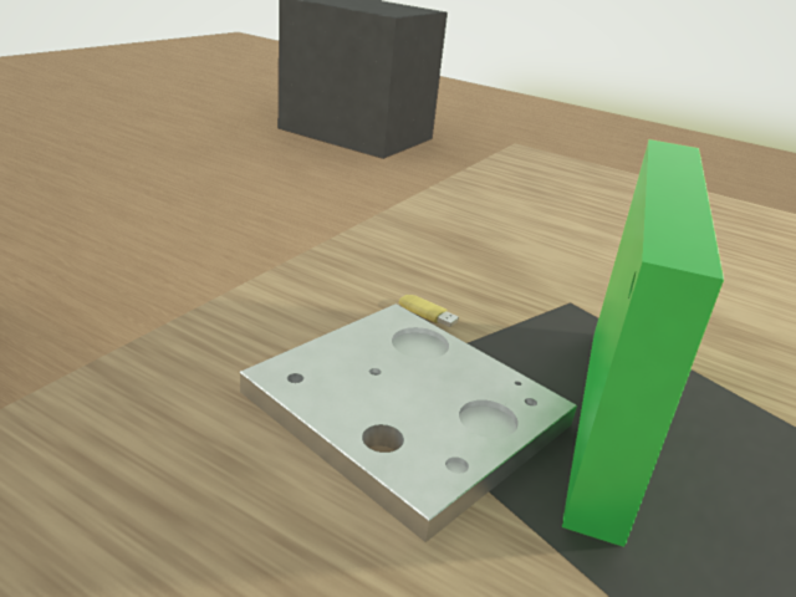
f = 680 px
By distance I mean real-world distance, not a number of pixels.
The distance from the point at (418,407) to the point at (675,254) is 17.9cm.
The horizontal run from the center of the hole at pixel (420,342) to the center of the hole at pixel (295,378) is 9.5cm.
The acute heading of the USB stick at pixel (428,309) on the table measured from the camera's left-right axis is 37 degrees.
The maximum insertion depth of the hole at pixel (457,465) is 0.4cm.
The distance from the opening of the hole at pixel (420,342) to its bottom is 0.5cm.
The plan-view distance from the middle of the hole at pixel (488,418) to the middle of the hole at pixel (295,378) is 12.0cm.
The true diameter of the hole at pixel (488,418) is 3.5cm.
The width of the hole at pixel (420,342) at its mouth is 4.0cm.
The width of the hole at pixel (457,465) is 1.3cm.
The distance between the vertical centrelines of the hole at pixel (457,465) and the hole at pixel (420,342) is 12.0cm.
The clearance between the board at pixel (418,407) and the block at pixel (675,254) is 0.5cm.
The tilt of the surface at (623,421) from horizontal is 90 degrees.
